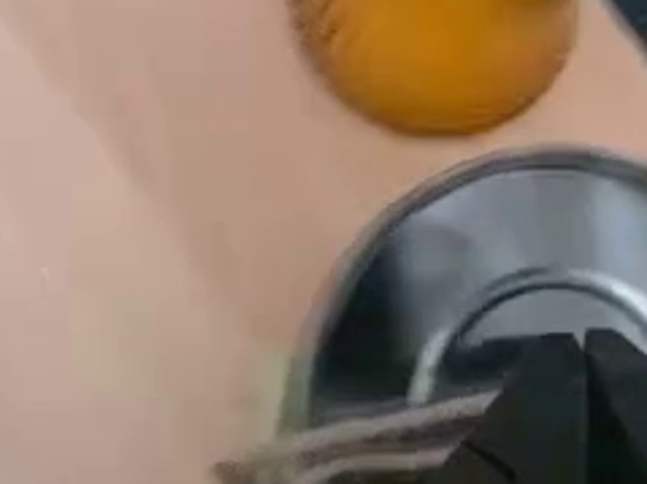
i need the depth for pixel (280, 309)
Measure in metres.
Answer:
0.210 metres or so.
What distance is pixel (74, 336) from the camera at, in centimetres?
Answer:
21.0 centimetres from the camera.
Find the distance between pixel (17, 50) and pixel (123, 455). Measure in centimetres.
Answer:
Looks like 9.5 centimetres.
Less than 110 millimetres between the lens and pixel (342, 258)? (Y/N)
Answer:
N
